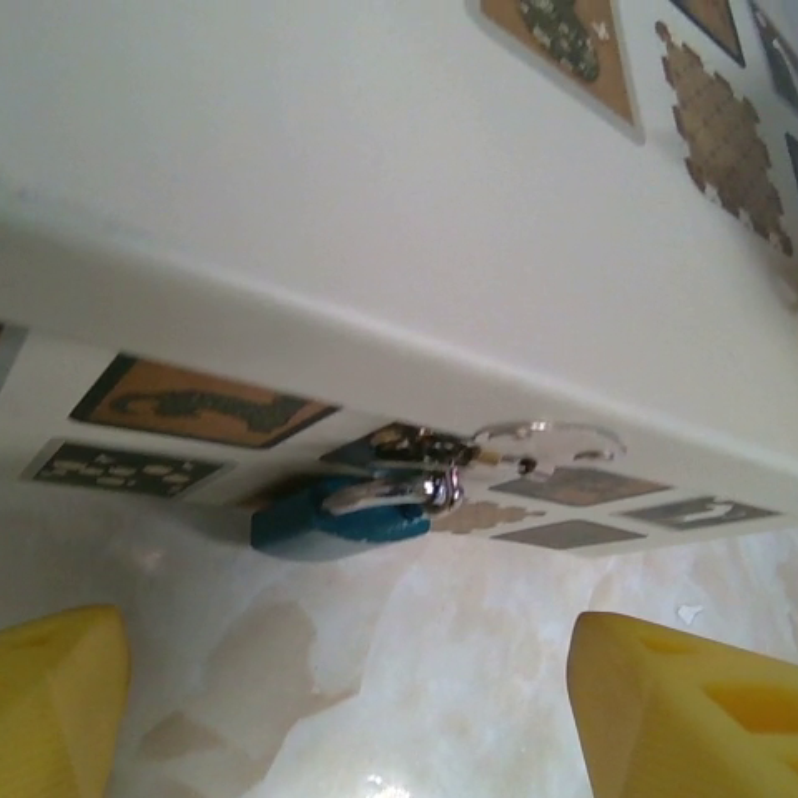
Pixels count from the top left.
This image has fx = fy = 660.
How far are the gripper fingertips from the padlock near (338, 519)? (Unit: centimetres) Don't use digits.
Answer:
Two centimetres
